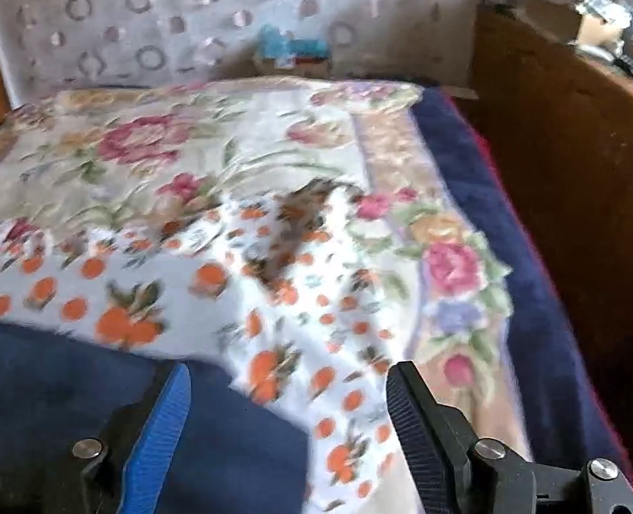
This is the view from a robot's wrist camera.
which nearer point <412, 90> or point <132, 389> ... point <132, 389>
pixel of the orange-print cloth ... <172, 298>
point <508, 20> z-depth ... 1310 millimeters
